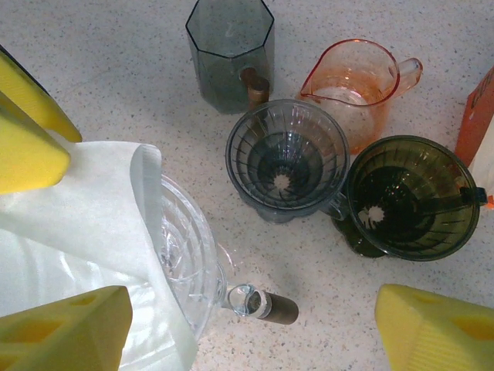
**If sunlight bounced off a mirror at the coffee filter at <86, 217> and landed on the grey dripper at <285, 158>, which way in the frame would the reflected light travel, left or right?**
Right.

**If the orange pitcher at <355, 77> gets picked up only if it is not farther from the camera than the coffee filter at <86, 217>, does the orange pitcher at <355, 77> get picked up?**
No.

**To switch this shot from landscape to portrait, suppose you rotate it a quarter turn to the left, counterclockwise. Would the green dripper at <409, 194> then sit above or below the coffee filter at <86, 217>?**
Above.

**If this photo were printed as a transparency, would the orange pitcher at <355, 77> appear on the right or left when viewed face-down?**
Left.

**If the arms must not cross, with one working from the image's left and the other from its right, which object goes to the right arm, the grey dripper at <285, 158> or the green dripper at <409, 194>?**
The green dripper.

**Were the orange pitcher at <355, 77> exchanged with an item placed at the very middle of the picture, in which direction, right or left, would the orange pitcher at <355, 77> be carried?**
Left.

